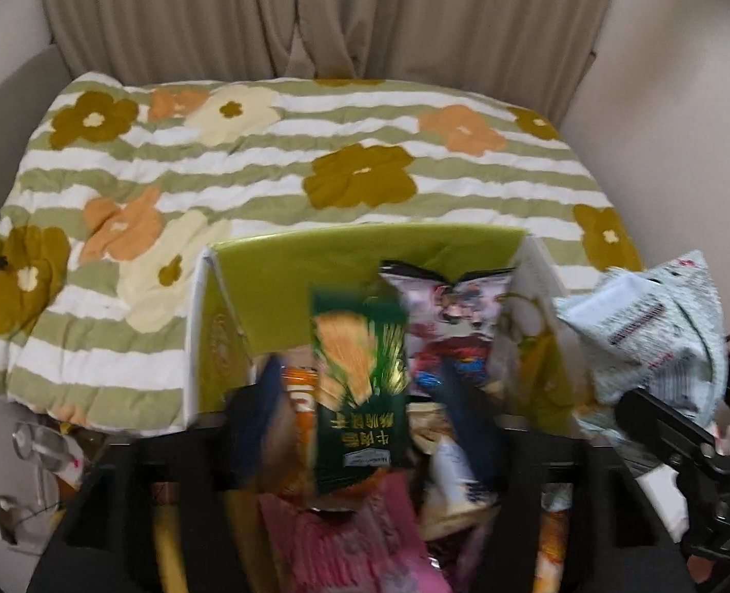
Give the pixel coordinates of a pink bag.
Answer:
(352, 557)

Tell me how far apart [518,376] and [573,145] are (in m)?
1.291

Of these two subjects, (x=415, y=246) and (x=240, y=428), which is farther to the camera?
(x=415, y=246)

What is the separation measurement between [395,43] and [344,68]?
213mm

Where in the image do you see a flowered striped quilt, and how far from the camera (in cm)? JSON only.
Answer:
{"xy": [311, 172], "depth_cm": 65.8}

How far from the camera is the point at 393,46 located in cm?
87.6

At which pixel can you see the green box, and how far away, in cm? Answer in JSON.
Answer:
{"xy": [362, 246], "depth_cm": 22.0}

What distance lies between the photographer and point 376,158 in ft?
2.279

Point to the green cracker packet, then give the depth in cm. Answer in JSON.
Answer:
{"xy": [359, 377], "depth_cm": 11.9}

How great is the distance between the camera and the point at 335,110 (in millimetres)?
799

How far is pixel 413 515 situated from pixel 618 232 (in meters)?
0.953

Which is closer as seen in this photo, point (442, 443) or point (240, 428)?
point (240, 428)

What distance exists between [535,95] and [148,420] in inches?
64.68

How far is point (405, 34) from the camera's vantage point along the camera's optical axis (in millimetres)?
823

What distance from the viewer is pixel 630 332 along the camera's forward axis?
0.097 meters

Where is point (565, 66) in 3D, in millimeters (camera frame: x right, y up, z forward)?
(839, 935, 841)

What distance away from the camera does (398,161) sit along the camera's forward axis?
70.4cm

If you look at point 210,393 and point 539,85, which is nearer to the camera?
point 210,393

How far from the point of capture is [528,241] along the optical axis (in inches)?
9.10

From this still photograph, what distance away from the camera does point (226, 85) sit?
77.4cm

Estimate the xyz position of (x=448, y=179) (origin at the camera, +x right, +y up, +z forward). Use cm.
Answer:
(20.3, 28.2, 70.9)
